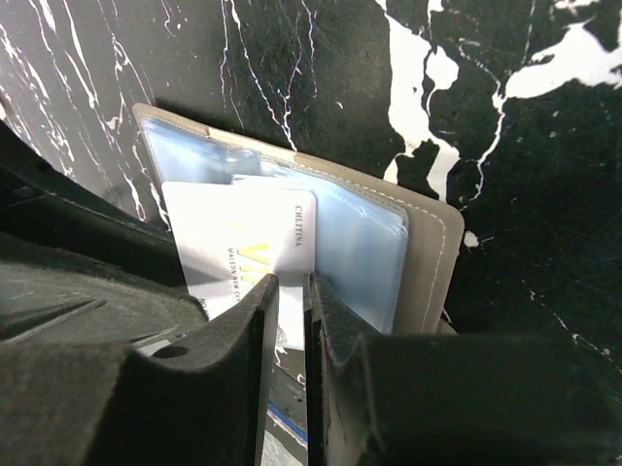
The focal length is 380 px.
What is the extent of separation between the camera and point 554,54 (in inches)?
2.73

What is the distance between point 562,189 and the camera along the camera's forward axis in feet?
0.261

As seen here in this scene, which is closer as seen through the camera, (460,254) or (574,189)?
(574,189)

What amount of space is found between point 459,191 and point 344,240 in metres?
0.044

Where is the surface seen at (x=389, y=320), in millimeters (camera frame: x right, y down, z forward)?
(27, 29, 133)

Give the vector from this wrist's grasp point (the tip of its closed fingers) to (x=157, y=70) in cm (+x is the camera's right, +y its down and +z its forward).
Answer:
(-5.7, -8.7, 1.1)

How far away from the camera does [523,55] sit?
7.2cm

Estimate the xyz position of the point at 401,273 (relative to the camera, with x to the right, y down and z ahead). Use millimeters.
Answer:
(28, 12, 121)

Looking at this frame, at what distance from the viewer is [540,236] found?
8.8cm

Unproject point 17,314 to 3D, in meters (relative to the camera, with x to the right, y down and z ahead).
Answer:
(-0.102, 0.027, 0.132)

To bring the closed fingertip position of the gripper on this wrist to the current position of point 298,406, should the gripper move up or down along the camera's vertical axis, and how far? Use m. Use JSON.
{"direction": "down", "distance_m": 0.098}

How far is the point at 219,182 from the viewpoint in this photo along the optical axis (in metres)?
0.150

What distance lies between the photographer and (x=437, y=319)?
12.1cm

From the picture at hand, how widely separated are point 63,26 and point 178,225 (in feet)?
0.486

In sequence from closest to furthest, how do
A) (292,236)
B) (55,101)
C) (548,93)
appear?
(548,93)
(292,236)
(55,101)

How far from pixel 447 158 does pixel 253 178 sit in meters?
0.068

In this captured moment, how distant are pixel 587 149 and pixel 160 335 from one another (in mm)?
140

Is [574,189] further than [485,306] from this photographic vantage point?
No

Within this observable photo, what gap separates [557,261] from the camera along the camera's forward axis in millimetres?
88

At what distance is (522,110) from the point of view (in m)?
0.077

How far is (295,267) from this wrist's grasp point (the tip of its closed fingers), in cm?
0.6

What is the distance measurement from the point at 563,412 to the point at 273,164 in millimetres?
117

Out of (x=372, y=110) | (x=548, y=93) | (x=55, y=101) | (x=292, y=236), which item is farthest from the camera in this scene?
(x=55, y=101)

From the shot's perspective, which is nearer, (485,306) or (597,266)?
(597,266)

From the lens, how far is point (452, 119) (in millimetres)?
88

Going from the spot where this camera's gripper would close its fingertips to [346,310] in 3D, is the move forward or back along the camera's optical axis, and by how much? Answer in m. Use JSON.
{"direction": "back", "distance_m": 0.048}

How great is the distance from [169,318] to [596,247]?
0.425ft
